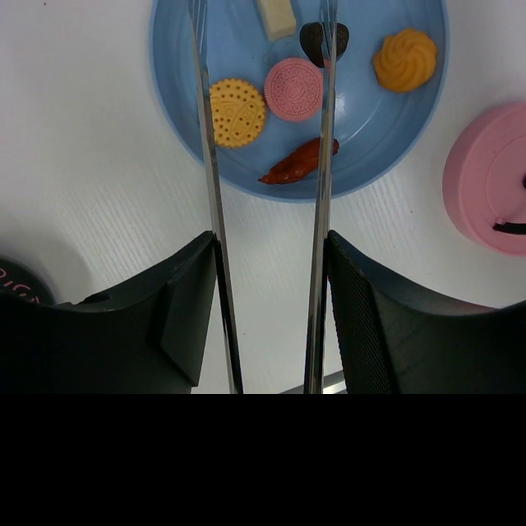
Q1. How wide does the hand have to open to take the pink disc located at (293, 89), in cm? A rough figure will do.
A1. 4

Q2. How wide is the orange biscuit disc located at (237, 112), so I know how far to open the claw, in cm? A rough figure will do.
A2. 4

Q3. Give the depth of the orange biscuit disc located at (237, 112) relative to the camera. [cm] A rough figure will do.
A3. 22

